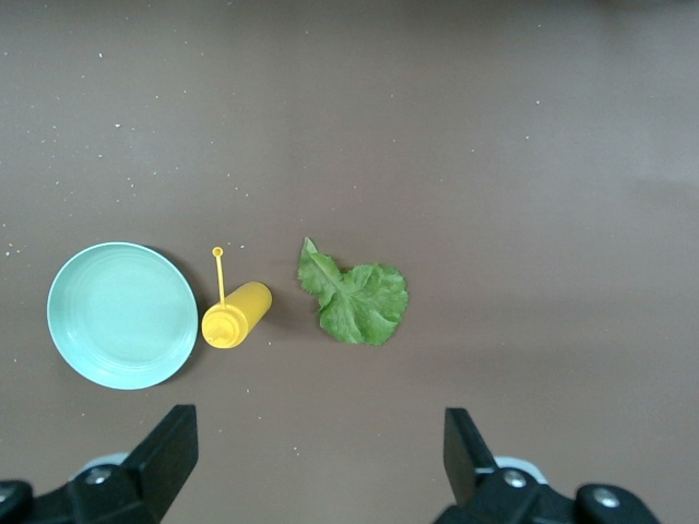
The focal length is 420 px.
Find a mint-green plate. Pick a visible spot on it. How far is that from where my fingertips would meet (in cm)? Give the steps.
Where the fingertips would meet: pixel (324, 417), depth ≈ 16.4 cm
Mint-green plate: pixel (122, 306), depth ≈ 56.7 cm
Forward = object depth - fingertip depth = 56.7 - 16.4 = 40.3 cm
Right of the fingertips ≈ -29.9 cm
Down from the fingertips ≈ -0.3 cm
Straight-line distance = sqrt(forward^2 + right^2 + down^2) = sqrt(40.3^2 + (-29.9)^2 + (-0.3)^2) = 50.2 cm
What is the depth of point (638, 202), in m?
0.556
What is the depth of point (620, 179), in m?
0.552
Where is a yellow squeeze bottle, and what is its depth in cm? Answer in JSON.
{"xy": [232, 319], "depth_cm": 42.3}
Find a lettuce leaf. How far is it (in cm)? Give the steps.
Location: (363, 299)
Edges: (301, 281), (402, 316)
Apparent size = sqrt((402 - 301)^2 + (316 - 281)^2) = 107 px
Actual size ≈ 14.3 cm
Distance from the camera = focal length * actual size / apparent size = 420 * 14.3 / 107 = 56.1 cm
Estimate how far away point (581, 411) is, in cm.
59.1
